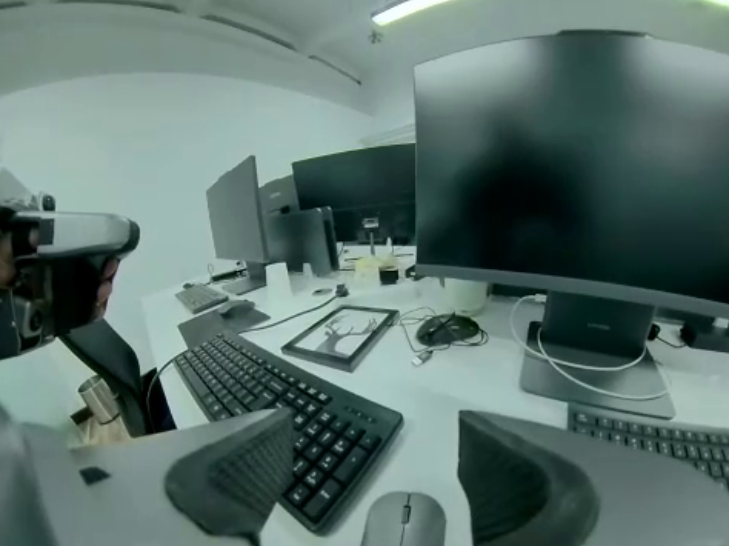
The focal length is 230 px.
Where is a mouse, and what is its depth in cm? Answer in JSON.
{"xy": [448, 328], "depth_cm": 36.9}
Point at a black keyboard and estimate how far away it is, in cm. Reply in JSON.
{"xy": [342, 432], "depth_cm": 21.2}
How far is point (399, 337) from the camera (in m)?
0.413
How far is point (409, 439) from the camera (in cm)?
22.0
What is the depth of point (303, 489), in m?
0.155
